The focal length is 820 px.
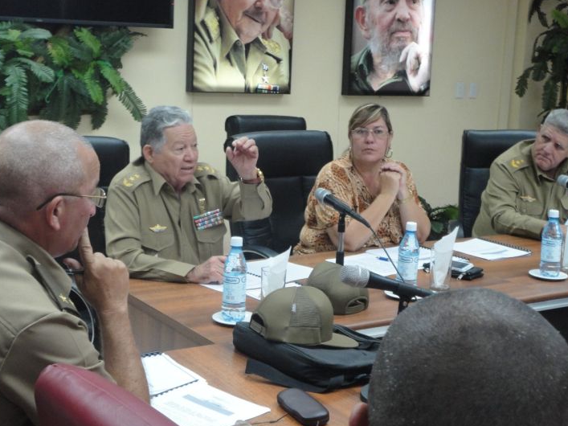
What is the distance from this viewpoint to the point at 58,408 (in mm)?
1009

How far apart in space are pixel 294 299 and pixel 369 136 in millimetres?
1517

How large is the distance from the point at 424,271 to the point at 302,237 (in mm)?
610

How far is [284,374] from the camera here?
71.9 inches

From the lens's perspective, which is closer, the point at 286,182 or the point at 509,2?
the point at 286,182

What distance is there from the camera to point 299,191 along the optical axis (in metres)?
3.67

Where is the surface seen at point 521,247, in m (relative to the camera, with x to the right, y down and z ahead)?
(0.97, 0.14, 3.35)

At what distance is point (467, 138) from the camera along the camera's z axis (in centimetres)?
406

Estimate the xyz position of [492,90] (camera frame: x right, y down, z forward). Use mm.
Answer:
(1560, -915, 6114)

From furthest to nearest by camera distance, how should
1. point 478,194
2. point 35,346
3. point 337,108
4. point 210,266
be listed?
point 337,108
point 478,194
point 210,266
point 35,346

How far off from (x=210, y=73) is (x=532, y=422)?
4216mm

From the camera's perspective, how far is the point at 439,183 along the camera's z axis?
236 inches

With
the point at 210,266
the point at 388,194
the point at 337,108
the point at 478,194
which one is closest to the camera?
the point at 210,266

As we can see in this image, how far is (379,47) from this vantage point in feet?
17.7

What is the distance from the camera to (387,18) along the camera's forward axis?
5401mm

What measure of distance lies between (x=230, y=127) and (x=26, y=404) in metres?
2.59

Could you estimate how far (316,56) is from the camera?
17.3 feet

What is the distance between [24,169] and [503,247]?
2.30 m

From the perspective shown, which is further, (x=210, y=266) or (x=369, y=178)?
(x=369, y=178)

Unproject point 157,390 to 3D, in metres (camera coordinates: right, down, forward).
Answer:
(-0.27, 0.38, 1.75)

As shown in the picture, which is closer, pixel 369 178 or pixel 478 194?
pixel 369 178

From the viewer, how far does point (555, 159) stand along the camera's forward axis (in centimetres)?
375

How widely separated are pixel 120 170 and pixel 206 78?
1.75 meters
